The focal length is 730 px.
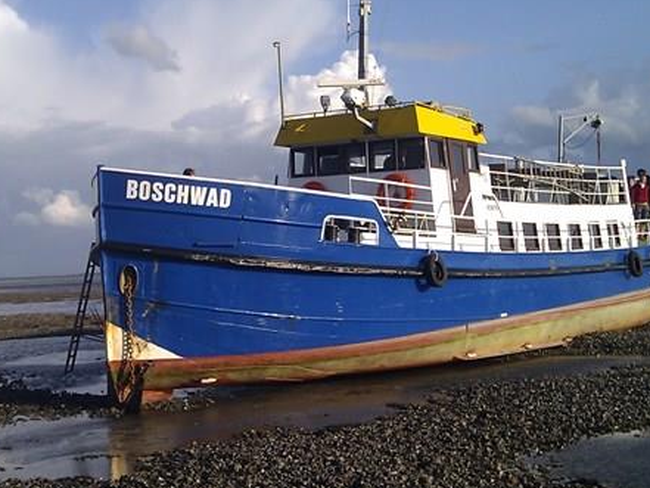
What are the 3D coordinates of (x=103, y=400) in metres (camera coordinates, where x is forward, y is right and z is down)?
(14.61, -4.54, 3.21)

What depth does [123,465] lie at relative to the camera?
9770mm

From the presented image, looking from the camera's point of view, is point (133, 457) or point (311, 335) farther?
point (311, 335)

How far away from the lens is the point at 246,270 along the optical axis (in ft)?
45.2

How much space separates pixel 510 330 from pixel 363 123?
641 centimetres

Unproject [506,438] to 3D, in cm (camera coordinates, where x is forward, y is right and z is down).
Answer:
(1061, 256, 278)

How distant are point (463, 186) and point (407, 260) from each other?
13.0ft

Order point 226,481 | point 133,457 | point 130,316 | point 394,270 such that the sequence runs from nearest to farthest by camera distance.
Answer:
point 226,481
point 133,457
point 130,316
point 394,270

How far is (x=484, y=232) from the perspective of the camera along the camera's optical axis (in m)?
18.5

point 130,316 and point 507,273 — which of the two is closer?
point 130,316

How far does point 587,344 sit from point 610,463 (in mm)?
11721

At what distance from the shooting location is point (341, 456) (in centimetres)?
956

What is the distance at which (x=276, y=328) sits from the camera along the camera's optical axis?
14263 millimetres

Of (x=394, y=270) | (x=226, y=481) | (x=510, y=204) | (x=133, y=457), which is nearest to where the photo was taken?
(x=226, y=481)

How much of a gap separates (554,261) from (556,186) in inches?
136

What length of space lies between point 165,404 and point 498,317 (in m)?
8.65

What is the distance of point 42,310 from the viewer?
45.0 metres

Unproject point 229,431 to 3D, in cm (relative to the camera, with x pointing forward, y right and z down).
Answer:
(1167, -156, 303)

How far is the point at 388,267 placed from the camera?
1554 cm

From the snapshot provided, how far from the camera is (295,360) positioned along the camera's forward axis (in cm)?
1466

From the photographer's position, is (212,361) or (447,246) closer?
(212,361)

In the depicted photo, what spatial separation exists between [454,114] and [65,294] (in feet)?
193

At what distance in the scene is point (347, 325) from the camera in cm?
1519
